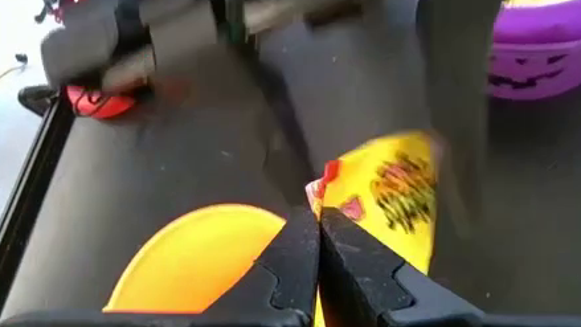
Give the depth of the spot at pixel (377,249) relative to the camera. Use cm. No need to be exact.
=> 8 cm
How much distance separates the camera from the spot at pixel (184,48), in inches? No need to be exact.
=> 5 in
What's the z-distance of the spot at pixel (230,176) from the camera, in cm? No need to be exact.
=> 40 cm
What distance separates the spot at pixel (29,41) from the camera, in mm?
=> 2412 mm
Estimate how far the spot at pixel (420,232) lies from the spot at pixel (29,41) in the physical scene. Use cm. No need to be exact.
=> 286 cm
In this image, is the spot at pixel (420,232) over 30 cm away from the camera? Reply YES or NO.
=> NO
